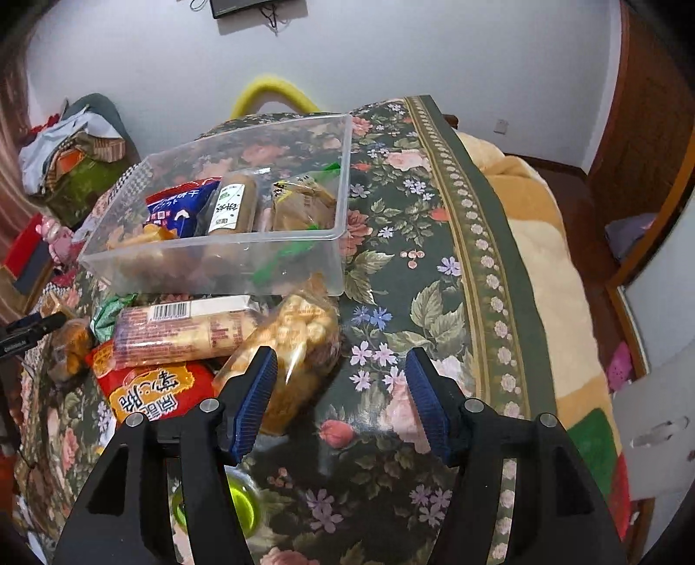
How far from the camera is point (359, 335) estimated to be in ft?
0.570

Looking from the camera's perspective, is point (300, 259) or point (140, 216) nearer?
point (300, 259)

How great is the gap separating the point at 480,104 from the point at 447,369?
155.9 centimetres

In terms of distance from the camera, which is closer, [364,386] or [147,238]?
[364,386]

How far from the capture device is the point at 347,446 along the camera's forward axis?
5.24 inches

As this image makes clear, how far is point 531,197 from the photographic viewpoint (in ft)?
0.747

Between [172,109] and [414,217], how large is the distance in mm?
1531

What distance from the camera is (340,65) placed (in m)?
0.944

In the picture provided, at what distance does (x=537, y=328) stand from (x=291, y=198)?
0.203 meters

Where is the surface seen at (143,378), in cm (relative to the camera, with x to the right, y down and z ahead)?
(-12.7, 5.8, 13.4)

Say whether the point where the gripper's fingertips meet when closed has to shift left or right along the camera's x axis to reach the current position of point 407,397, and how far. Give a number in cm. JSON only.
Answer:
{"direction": "right", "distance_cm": 3.8}

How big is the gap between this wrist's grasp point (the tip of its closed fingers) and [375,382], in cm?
3.7

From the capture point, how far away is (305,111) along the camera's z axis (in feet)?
3.732

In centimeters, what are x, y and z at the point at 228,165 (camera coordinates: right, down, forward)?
(-12.5, -13.9, 26.3)

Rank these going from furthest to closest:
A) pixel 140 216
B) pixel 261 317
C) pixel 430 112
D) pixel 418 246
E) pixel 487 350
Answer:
pixel 430 112 → pixel 140 216 → pixel 418 246 → pixel 261 317 → pixel 487 350

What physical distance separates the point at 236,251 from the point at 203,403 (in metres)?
0.100

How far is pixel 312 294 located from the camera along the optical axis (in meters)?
0.152

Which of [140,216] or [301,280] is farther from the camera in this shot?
[140,216]

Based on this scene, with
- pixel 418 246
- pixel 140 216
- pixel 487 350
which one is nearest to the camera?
pixel 487 350

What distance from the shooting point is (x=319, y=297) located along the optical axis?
0.493 feet

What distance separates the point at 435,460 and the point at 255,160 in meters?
0.309

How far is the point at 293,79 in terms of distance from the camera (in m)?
0.989

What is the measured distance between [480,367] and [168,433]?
16.2 cm

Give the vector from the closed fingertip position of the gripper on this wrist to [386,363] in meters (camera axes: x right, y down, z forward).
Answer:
(0.028, 0.010, 0.030)

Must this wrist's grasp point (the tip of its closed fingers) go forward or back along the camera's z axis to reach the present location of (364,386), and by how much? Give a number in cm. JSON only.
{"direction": "forward", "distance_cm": 2.4}

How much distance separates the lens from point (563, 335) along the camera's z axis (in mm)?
153

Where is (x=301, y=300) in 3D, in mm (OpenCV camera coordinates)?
(-20, 6, 146)
